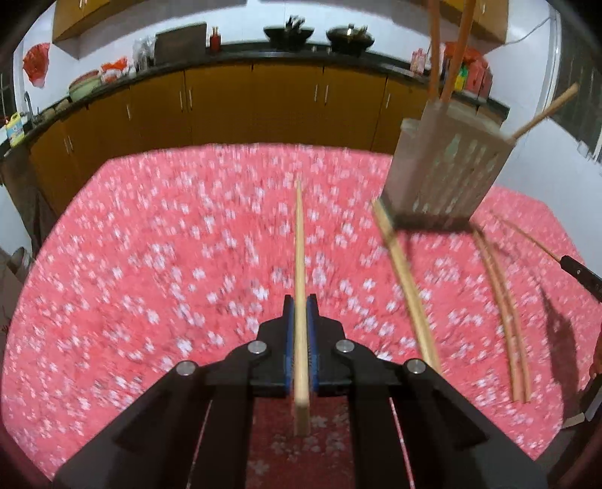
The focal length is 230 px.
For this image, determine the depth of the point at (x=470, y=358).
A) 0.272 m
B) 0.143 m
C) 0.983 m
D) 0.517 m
B
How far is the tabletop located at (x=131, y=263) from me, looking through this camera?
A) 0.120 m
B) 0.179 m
B
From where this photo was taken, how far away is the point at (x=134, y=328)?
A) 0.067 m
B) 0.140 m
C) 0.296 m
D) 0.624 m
B
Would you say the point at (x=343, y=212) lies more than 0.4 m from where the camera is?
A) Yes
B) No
B
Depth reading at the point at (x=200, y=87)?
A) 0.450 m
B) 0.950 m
B
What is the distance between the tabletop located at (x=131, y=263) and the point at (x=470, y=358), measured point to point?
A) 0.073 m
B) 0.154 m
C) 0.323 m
C
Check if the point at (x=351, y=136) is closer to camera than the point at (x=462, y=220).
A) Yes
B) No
B
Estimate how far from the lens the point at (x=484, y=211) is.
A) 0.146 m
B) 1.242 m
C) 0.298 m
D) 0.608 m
C
